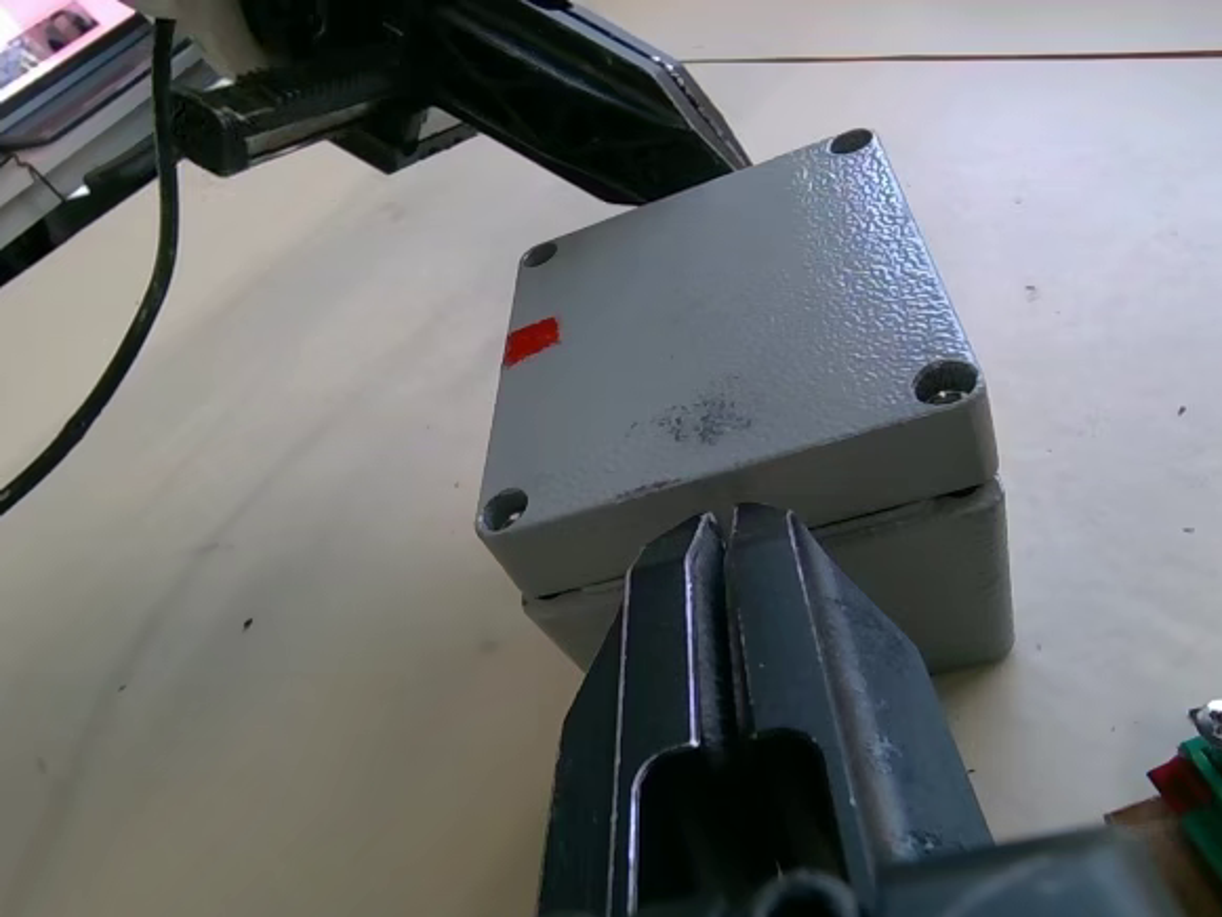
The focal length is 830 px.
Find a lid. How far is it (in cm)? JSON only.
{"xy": [735, 350], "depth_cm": 11.7}
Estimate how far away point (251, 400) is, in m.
0.311
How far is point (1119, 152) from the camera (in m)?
0.221
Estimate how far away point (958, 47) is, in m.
0.284
